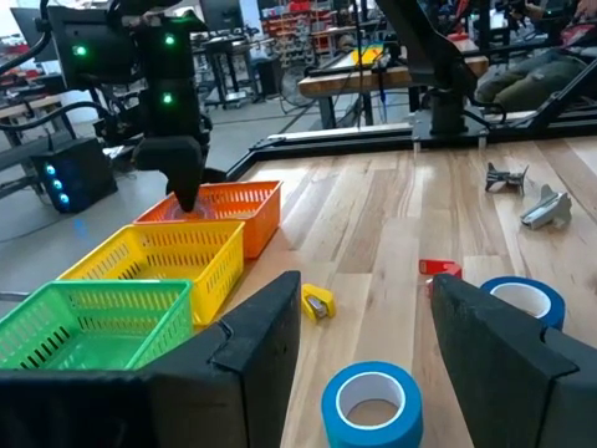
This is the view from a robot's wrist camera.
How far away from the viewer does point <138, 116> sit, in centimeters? I'd say 44.9cm.
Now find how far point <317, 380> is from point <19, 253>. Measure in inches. Roughly 125.4in.
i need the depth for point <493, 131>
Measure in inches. Somewhere near 26.0in.
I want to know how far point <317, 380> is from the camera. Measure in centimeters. Maybe 29.6cm.
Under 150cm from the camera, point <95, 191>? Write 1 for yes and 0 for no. 0
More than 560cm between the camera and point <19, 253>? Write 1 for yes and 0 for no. 0
